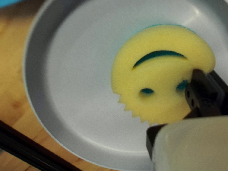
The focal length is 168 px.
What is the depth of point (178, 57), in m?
0.14
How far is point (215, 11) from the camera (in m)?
0.16
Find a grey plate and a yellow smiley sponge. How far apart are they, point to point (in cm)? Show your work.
Grey plate: at (79, 71), depth ≈ 19.6 cm
Yellow smiley sponge: at (160, 78), depth ≈ 15.2 cm
Offset in the image plane ≈ 8.9 cm
Depth offset = 19.6 − 15.2 = 4.4 cm
Total distance = √(offset in the image plane² + depth offset²) = √(8.9² + 4.4²) = 9.9 cm
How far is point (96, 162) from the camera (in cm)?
23.9
